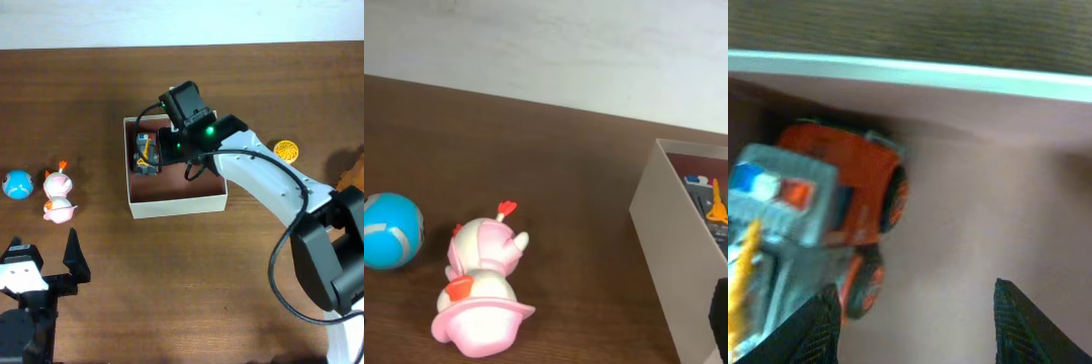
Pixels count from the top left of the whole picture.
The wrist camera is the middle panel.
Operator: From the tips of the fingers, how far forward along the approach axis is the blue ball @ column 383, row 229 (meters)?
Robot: Approx. 0.147 meters
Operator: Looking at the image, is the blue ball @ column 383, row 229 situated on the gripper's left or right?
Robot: Left
